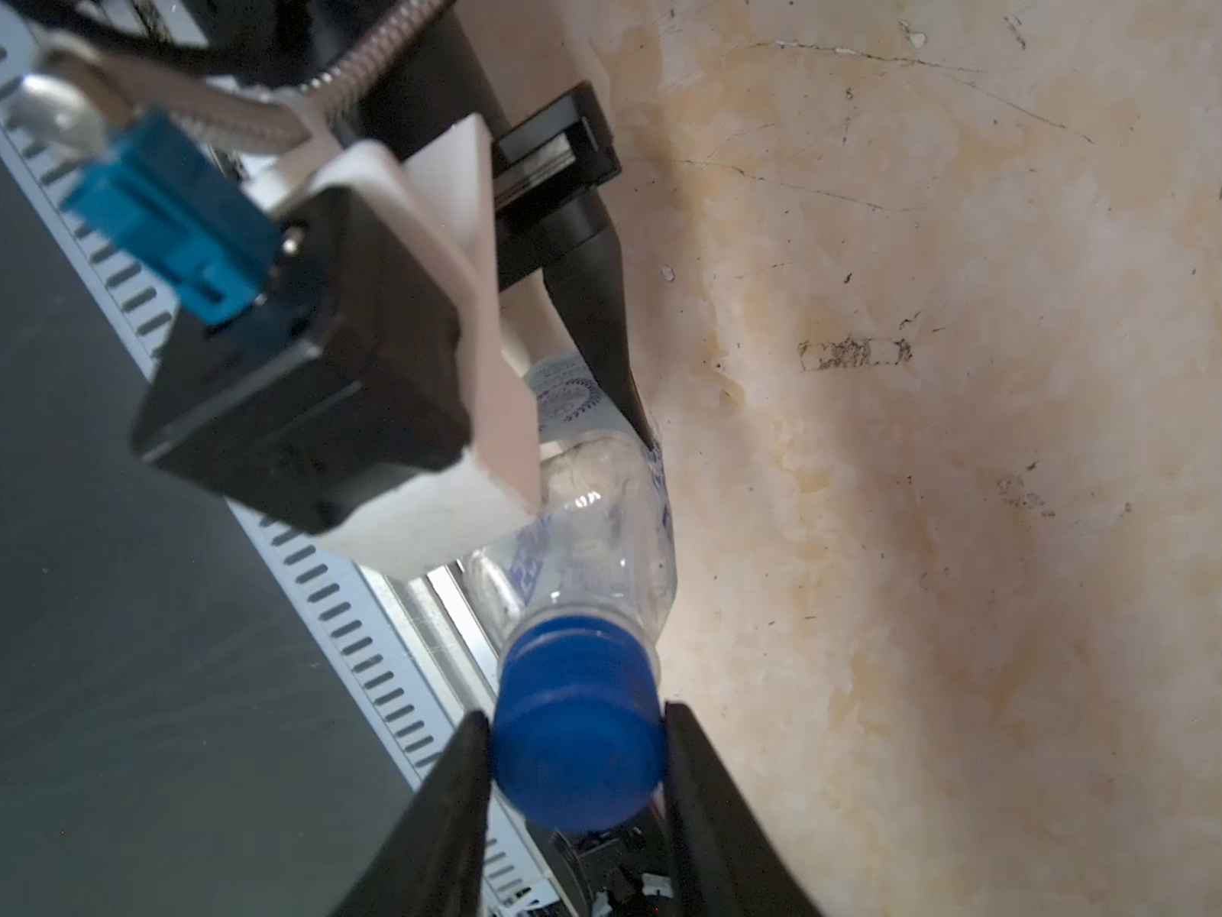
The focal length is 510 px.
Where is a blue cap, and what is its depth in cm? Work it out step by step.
Pixel: (575, 730)
Edge pixels: (493, 723), (661, 723)
Apparent size = 661 - 493 = 168 px
True size ~ 2.8 cm
Distance from the camera = focal length * true size / apparent size = 510 * 2.8 / 168 = 8.5 cm
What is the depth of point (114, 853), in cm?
30.2
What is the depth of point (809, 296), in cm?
25.0
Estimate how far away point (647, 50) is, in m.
0.224
